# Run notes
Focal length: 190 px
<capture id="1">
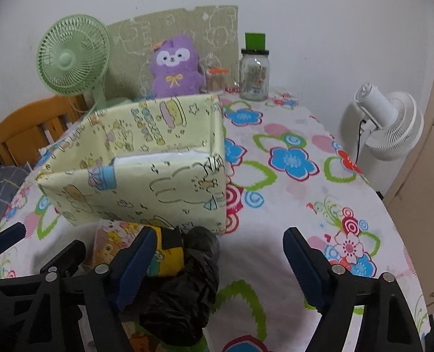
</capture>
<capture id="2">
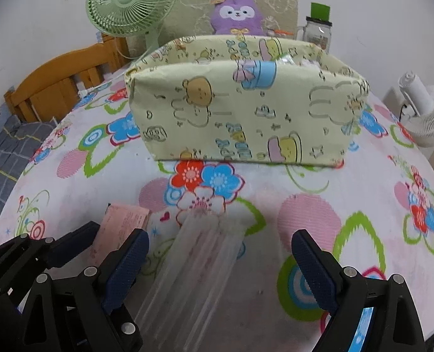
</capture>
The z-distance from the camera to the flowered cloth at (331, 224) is 14 centimetres.
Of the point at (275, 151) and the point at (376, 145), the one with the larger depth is the point at (376, 145).
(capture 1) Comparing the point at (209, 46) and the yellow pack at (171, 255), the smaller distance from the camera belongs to the yellow pack at (171, 255).
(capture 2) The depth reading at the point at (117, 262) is 8 centimetres.
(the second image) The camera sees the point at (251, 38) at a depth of 21 centimetres.
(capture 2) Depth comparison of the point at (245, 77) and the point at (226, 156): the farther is the point at (226, 156).
